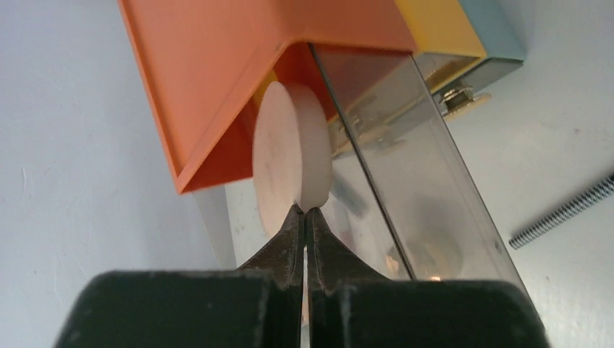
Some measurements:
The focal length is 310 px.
Hey, which is nearer the camera, point <174, 40> or point <581, 156>? Tell me briefly. Of point <174, 40> and point <581, 156>, the camera is closer to point <174, 40>.
what depth is point <214, 114> at
Tell me briefly. The range from the camera to point <214, 114> is 0.151 metres.
Which has the lower depth value, point <93, 230> or point <194, 86>? Tell me briefly. Measured from the camera, the closer of point <93, 230> and point <194, 86> is point <194, 86>.
the depth at point <434, 40>? Tell me briefly. From the viewpoint of this photo, point <434, 40> is 0.146 metres away.
Estimate the true distance between point <174, 40> and point <214, 114>. Tell me briefly. The Euclidean distance from point <174, 40> to point <214, 114> measures 0.060 metres.
